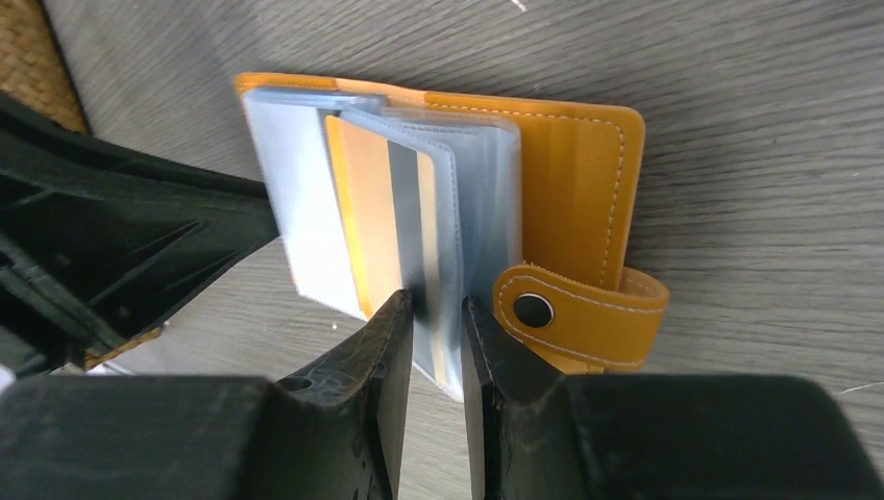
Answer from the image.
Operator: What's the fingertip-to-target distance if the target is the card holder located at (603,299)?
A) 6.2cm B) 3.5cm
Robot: A
